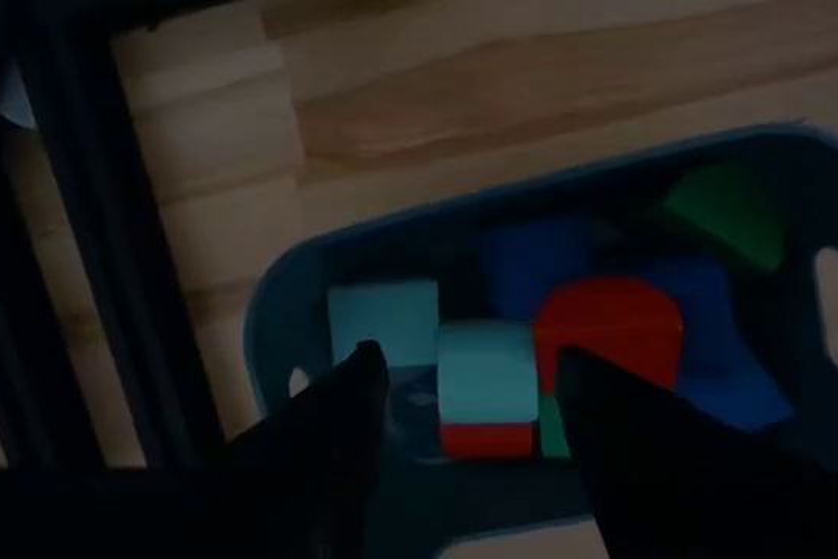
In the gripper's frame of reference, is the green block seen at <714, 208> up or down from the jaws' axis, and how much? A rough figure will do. Up 0.03 m.
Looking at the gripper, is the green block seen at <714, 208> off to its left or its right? Right.
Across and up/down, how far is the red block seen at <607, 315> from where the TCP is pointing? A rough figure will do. Right 0.04 m, up 0.00 m.
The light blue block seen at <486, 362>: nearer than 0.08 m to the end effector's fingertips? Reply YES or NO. YES.
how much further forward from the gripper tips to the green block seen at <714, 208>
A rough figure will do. 0.04 m.
